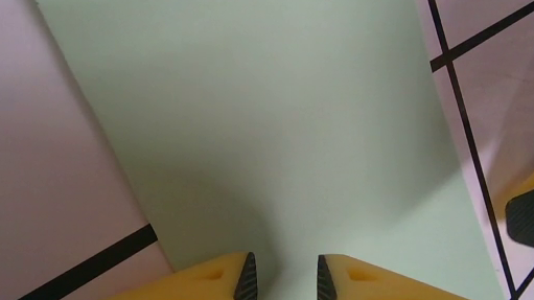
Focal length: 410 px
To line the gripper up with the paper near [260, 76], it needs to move 0.6 centimeters left.
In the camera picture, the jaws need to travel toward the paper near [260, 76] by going up.
